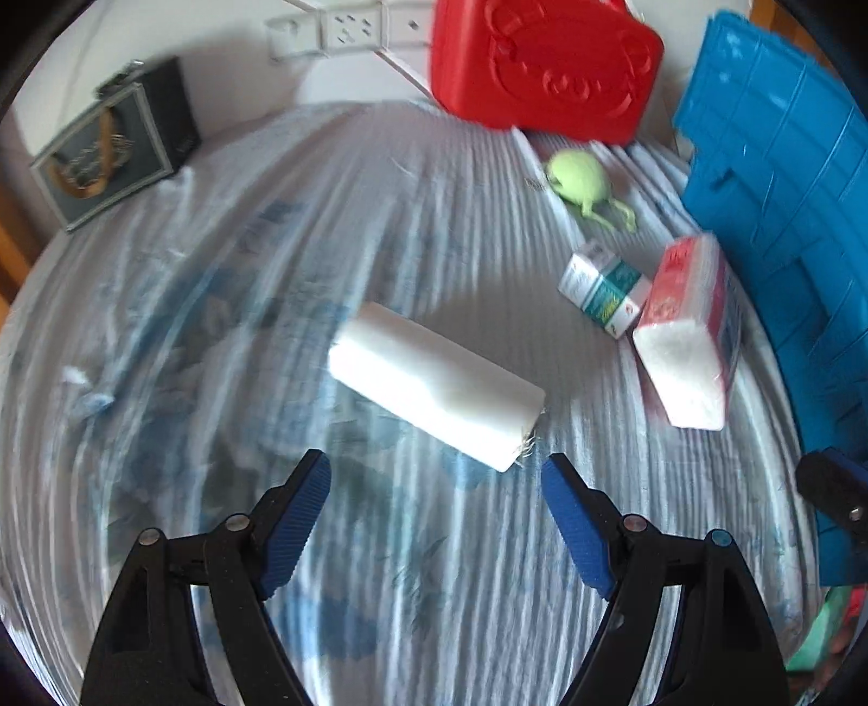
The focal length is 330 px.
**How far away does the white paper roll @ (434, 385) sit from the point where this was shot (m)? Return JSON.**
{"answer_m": 0.148}

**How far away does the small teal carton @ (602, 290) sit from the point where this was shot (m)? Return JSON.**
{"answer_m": 0.197}

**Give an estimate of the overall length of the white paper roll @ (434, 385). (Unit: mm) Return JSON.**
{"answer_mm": 103}

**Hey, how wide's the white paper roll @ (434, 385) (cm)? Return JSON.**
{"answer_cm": 4.4}

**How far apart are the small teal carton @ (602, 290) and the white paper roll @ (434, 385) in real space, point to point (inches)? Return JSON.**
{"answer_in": 5.4}

